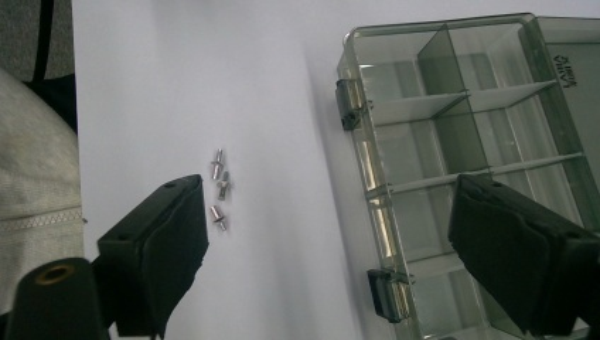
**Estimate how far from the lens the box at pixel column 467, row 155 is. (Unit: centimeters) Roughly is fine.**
About 19 centimeters from the camera.

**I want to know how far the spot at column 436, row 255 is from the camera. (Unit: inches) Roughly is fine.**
Looks like 8 inches.

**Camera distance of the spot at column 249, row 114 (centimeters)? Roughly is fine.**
It's 21 centimeters away.

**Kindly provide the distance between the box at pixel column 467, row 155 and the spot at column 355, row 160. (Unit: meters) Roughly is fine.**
It comes to 0.07 meters.

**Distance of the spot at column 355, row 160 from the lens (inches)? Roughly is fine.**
It's about 8 inches away.

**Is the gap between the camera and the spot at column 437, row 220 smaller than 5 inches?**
no

